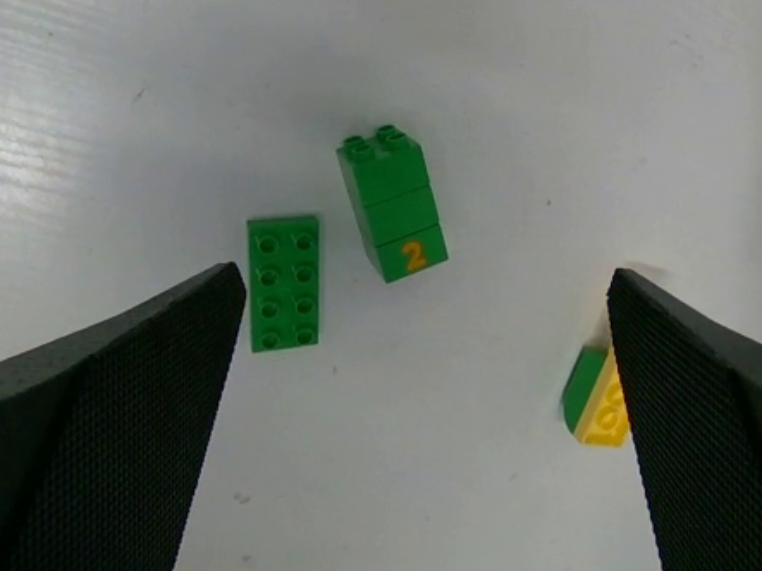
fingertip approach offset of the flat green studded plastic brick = 8.3 centimeters
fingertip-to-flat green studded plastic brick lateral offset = left by 7.1 centimeters
